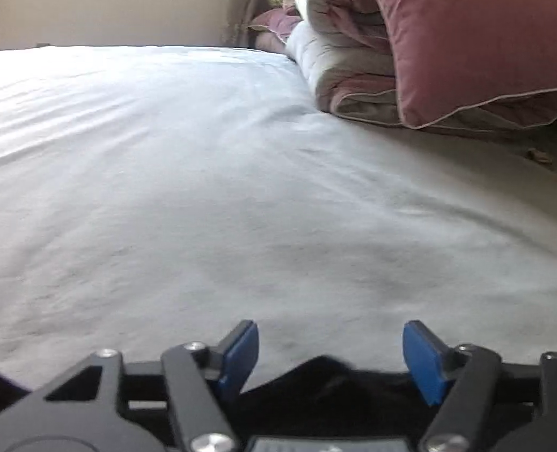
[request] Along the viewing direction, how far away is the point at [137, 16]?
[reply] roughly 1750 mm
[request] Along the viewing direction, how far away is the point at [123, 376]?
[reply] roughly 88 mm
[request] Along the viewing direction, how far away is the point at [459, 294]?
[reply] roughly 231 mm
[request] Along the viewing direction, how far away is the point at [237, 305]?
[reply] roughly 205 mm
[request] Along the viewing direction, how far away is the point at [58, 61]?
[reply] roughly 718 mm
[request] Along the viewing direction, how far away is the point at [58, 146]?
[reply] roughly 351 mm
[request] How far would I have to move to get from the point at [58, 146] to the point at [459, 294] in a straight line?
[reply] roughly 374 mm
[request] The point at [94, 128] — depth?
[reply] roughly 398 mm
